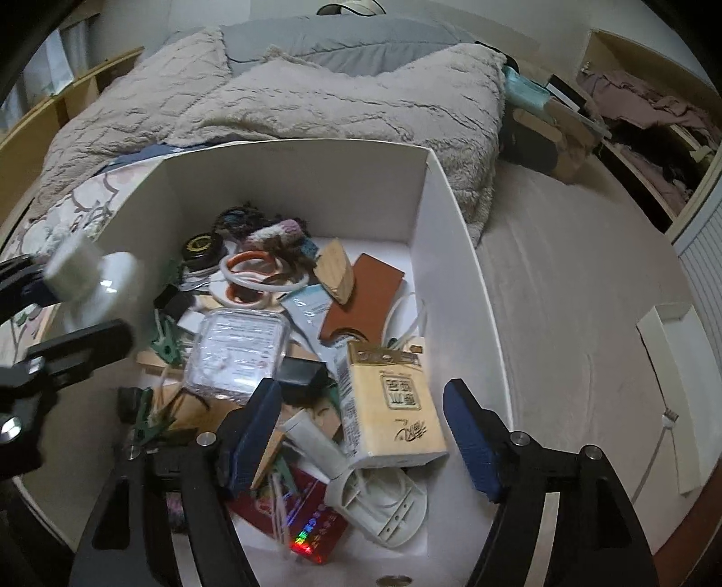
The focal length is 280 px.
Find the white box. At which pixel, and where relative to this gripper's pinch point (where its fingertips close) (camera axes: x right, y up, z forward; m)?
(293, 181), offset (-0.065, 0.157, 0.104)

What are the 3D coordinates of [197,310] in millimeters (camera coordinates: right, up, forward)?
(-146, 1, 216)

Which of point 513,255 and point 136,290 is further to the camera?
point 513,255

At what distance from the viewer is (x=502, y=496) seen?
0.057 meters

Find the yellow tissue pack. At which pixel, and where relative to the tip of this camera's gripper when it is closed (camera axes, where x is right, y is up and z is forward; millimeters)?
(388, 402), offset (12, -12, 13)

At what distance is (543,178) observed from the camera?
483 mm

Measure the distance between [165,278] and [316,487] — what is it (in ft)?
0.789

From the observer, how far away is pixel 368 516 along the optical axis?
0.129 m

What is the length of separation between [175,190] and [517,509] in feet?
1.117

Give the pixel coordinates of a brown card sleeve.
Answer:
(361, 298)

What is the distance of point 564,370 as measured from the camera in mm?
244

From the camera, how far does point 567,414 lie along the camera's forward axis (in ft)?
0.711

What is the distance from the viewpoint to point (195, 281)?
24.4cm

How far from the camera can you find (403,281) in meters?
0.267

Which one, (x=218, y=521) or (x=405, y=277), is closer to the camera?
(x=218, y=521)

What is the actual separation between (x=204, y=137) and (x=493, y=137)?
19.27 inches

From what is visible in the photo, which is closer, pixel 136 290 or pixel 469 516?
pixel 469 516

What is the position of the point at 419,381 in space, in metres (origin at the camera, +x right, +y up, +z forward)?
(0.035, -0.043, 0.165)

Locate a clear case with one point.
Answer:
(239, 348)

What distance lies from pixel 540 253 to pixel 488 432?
0.362 m

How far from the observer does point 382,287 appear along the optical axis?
9.21 inches
